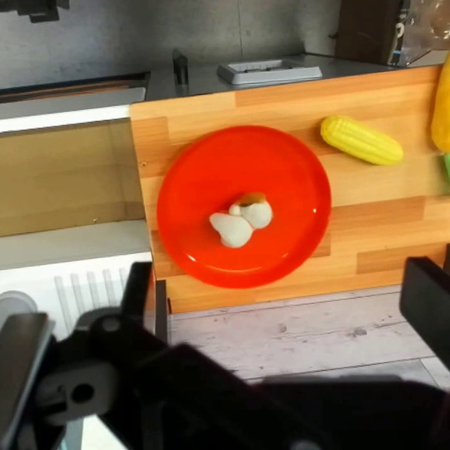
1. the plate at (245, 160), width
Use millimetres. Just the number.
190
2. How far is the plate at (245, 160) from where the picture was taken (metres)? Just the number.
0.492
